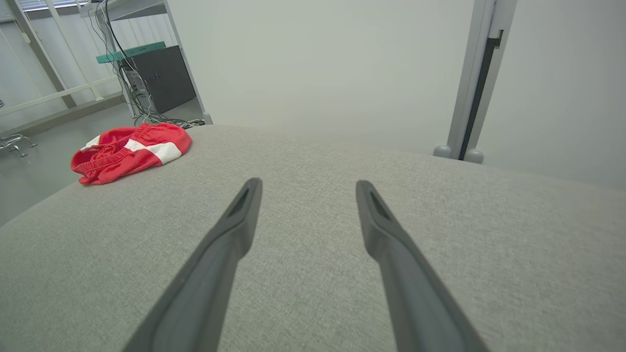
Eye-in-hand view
Question: What's the z-distance of the point at column 153, row 210 from the camera? In millimetres, please. Roughly is fine. Write numbers in words.
Answer: three hundred nine millimetres

Question: How far off is the point at column 345, row 330 from whoever took this picture? In millimetres, please. Roughly is fine. Write numbers in words.
Answer: one hundred sixty-eight millimetres

Question: nearer the camera? the point at column 578, row 125 or the point at column 126, row 189
Answer: the point at column 126, row 189

